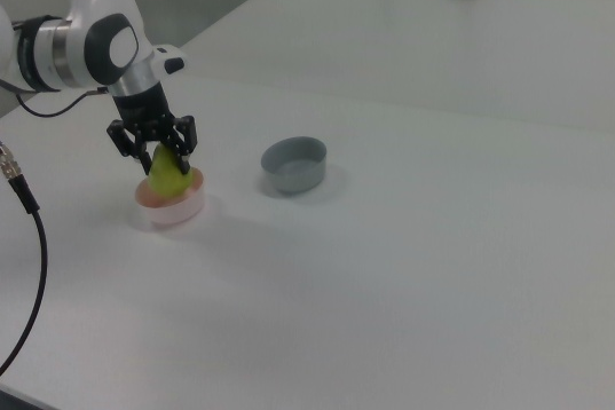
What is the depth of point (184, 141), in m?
1.13
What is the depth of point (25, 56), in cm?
92.3
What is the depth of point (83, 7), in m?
0.94
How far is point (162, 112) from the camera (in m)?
1.10
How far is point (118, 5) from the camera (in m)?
0.98
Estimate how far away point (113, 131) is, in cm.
113.4
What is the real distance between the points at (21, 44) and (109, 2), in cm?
12.7
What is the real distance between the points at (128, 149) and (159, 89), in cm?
13.7
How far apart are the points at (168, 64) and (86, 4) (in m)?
0.17
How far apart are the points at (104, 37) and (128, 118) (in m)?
0.19
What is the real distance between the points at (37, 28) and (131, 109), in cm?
19.0
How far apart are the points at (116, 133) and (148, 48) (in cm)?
17.2
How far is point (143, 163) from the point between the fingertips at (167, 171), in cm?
4.2
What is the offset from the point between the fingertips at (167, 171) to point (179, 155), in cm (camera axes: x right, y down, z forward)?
3.0, -2.8, -4.0
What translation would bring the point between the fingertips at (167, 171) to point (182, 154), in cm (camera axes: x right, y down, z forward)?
3.5, -3.0, -3.7
